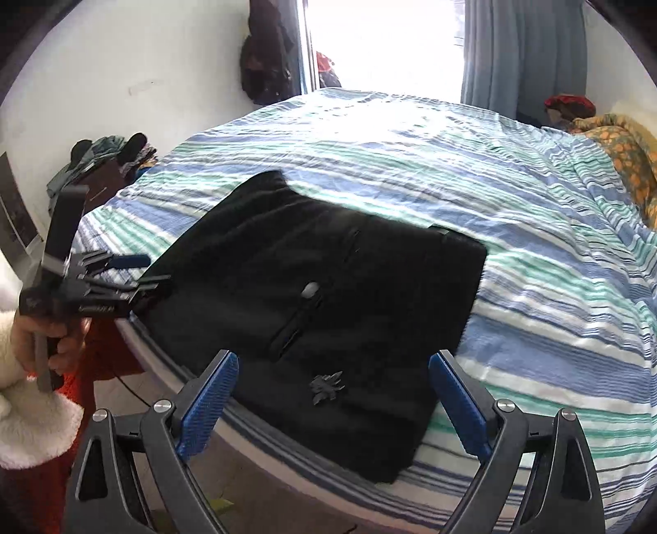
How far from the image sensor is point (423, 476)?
12.8 centimetres

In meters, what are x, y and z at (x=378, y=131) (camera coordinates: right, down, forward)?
(0.144, -0.463, 0.666)

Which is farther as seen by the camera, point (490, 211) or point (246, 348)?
point (490, 211)

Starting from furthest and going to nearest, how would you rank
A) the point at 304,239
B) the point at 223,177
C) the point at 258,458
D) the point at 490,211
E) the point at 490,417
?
1. the point at 223,177
2. the point at 490,211
3. the point at 304,239
4. the point at 258,458
5. the point at 490,417

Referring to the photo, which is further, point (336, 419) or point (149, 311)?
point (149, 311)

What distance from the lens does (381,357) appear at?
194 millimetres

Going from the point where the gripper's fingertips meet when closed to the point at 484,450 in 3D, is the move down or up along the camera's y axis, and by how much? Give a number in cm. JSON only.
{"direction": "down", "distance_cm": 1.8}

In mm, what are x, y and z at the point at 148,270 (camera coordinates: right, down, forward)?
(-244, -16, 272)

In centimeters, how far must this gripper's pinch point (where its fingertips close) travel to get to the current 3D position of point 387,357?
8.2

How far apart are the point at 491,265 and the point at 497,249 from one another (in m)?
0.042

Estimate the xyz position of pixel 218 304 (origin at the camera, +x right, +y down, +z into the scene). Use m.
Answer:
(-0.115, 0.023, 0.240)

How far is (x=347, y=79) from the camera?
2339 mm

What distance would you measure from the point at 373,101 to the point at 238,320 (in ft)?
4.701

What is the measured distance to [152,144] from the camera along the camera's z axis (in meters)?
1.401

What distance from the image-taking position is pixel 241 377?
18.8 centimetres

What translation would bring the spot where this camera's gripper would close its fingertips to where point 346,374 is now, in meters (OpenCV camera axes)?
(0.011, 0.035, 0.058)

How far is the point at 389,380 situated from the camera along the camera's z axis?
0.591ft

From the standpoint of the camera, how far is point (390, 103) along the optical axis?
109.7 centimetres

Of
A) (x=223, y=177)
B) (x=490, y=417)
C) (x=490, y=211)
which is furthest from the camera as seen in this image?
(x=223, y=177)

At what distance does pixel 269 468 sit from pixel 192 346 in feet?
0.428

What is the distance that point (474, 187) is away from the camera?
1.367 feet

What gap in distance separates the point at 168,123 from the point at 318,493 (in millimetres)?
2351

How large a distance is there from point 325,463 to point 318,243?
216 millimetres

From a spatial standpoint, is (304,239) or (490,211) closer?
(304,239)

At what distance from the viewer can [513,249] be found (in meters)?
0.286

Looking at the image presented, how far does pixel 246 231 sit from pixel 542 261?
40.7 centimetres

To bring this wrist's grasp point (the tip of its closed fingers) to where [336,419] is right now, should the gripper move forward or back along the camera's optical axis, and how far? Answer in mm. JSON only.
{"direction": "forward", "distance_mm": 34}
